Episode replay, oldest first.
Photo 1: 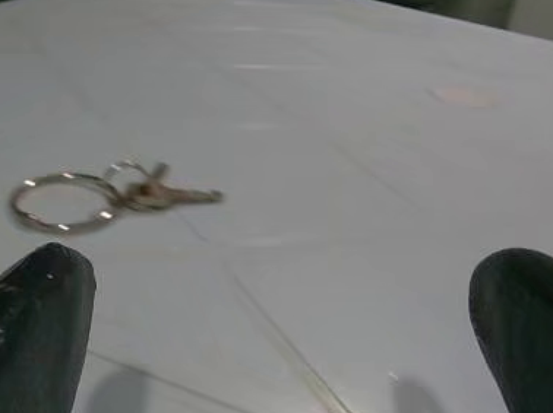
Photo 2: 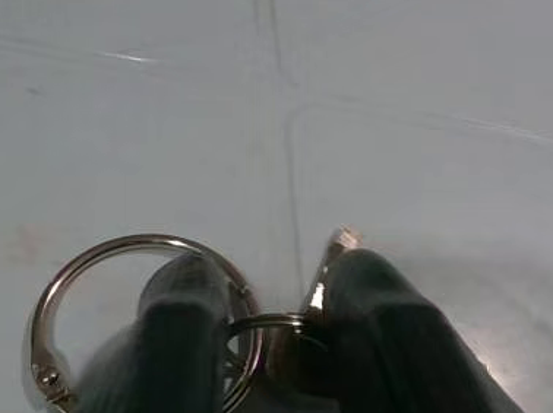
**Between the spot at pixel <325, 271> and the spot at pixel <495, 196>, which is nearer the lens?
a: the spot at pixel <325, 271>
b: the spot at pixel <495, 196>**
a

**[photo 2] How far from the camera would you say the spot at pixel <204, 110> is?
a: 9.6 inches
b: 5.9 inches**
b

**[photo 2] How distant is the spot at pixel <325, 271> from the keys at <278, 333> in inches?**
0.7 inches.

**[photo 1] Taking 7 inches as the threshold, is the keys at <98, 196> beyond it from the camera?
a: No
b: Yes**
b

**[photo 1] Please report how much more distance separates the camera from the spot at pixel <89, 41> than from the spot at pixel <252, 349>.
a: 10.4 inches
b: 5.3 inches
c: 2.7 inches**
a

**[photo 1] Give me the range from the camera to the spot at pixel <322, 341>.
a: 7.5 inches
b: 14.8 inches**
a

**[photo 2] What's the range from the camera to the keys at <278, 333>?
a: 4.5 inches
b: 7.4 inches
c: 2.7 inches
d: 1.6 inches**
a

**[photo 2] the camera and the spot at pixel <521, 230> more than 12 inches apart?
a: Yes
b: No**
b

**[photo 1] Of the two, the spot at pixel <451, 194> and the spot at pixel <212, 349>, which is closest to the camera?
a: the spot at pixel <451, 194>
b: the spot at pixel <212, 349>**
b

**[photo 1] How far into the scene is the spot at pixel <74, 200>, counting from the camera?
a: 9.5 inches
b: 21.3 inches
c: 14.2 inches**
a

